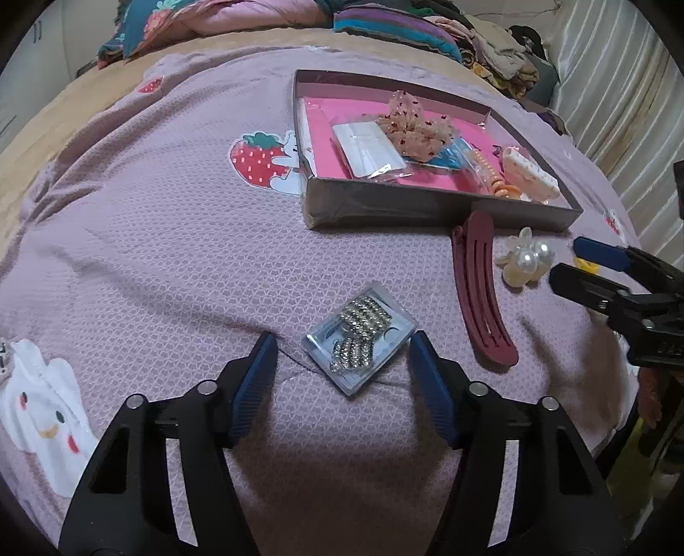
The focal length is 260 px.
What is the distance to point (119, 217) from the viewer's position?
0.456ft

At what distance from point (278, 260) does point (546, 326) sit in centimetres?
19.5

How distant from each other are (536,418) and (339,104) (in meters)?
0.328

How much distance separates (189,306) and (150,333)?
0.088 ft

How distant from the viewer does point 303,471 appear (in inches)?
3.52

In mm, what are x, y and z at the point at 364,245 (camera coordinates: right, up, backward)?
(14, 17, -159)

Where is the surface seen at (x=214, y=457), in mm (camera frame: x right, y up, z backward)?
(-31, -46, -48)

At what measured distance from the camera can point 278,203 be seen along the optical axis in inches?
6.67

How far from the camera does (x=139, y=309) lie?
0.361 feet

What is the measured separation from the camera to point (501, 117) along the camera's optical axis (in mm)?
293

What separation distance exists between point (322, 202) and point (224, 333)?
0.088 metres

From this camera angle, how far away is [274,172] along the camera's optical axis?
0.186m

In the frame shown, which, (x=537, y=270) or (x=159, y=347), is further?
(x=537, y=270)

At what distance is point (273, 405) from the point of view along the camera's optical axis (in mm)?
104

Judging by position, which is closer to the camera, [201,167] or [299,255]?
[299,255]

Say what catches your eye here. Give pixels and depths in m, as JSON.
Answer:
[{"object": "blanket", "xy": [171, 240], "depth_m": 0.137}, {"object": "tray", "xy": [436, 208], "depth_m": 0.160}]

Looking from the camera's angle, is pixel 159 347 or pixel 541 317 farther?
pixel 541 317

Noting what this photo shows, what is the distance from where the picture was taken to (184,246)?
0.136 metres
